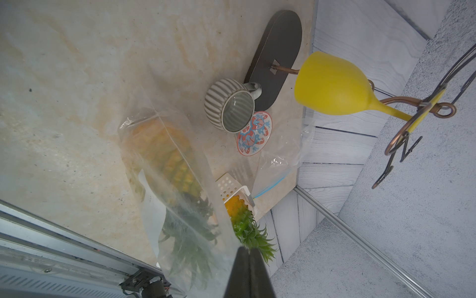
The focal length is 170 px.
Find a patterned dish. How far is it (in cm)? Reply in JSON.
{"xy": [253, 135], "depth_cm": 46.4}
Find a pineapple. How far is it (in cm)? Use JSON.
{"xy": [252, 236], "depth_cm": 48.9}
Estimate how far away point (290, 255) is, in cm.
81.7
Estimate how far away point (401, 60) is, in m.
0.366
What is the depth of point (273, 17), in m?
0.361
